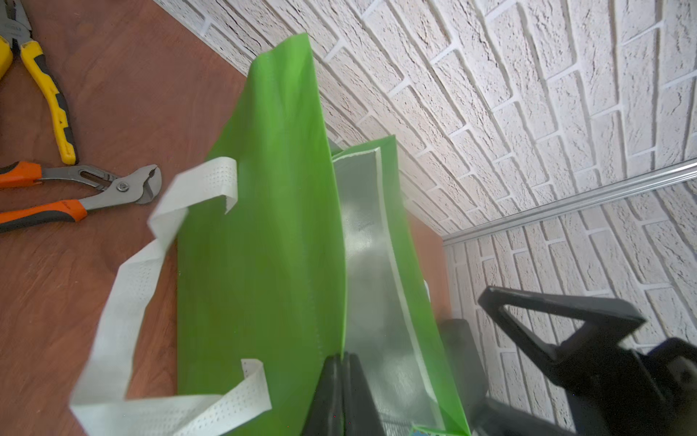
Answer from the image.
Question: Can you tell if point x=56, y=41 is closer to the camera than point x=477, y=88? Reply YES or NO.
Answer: YES

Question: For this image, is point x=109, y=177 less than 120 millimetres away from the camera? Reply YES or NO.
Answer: NO

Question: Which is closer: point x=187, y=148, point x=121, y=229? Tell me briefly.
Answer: Pretty sure it's point x=121, y=229.

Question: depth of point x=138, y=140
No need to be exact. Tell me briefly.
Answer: Looks like 310 millimetres.

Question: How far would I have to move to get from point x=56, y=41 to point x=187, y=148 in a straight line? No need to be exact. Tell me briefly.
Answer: Straight line: 159 millimetres.

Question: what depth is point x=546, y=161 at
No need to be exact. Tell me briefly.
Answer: Roughly 618 millimetres from the viewpoint.

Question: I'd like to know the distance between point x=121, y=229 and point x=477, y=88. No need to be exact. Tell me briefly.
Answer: My estimate is 612 millimetres.

